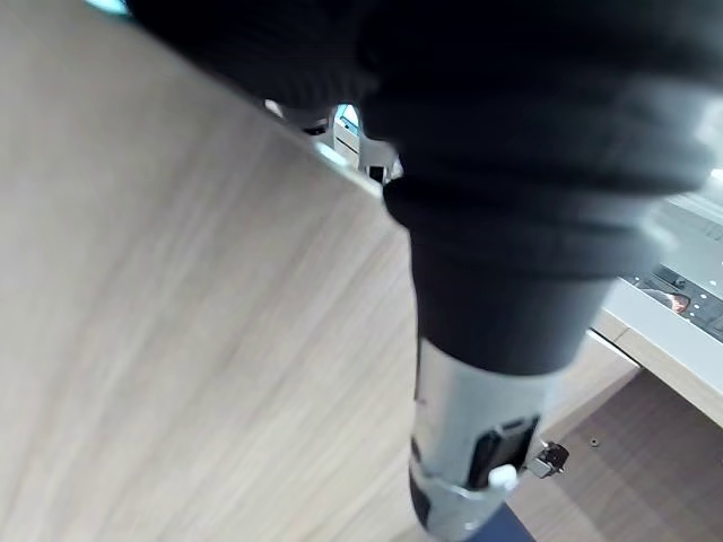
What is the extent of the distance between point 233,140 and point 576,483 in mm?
539

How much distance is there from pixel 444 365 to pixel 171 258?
7.1 centimetres

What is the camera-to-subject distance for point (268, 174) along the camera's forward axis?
0.278 ft

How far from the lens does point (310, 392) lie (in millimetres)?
126

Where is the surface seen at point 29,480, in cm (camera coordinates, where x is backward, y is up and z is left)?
(-10.6, -6.5, 10.9)

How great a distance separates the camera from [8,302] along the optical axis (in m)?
0.08

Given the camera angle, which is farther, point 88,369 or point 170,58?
point 88,369

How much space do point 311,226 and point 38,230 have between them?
60 mm

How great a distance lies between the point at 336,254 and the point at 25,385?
0.09 m

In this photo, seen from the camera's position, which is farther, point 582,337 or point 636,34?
point 582,337

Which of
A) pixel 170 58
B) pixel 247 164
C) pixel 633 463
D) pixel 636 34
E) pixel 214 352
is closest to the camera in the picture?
pixel 636 34

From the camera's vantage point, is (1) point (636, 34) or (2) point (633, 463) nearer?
(1) point (636, 34)

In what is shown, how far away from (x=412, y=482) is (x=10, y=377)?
0.11 metres

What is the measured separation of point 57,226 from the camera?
7.3 centimetres

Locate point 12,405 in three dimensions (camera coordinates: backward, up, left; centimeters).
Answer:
(-9.1, -3.5, 9.8)

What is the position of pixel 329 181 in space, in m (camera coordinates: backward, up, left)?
(-0.096, 0.027, 0.012)

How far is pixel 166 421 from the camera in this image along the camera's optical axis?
11.3 centimetres

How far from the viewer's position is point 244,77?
0.06 m

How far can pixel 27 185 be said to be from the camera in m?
0.07

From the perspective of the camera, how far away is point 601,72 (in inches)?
1.50

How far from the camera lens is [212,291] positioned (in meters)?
0.09

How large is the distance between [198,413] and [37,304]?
56 mm

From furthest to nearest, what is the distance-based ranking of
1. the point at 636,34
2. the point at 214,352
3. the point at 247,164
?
the point at 214,352
the point at 247,164
the point at 636,34
